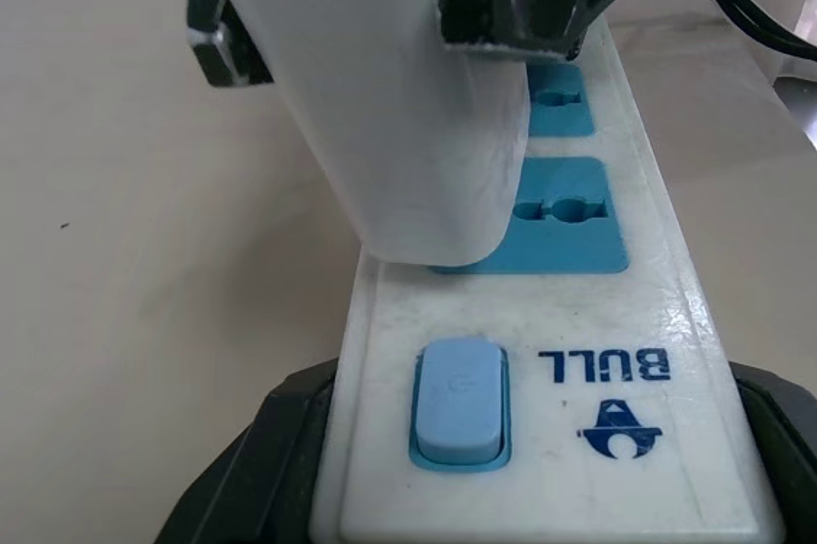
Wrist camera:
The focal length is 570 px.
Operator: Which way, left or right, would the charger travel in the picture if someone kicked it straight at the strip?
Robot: right
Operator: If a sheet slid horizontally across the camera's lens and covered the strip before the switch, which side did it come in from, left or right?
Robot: right
